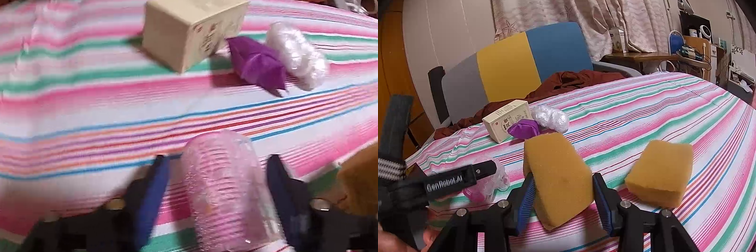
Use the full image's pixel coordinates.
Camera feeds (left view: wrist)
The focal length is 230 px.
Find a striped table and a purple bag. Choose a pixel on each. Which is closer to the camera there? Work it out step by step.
Striped table: pixel (68, 100), depth ≈ 15.1 cm
Purple bag: pixel (259, 62), depth ≈ 18.4 cm
Compare the depths: 15.1 < 18.4
Answer: striped table
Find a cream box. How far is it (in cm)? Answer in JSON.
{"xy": [196, 25], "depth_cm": 16.8}
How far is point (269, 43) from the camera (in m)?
0.208
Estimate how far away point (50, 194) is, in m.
0.104
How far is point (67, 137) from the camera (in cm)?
13.1
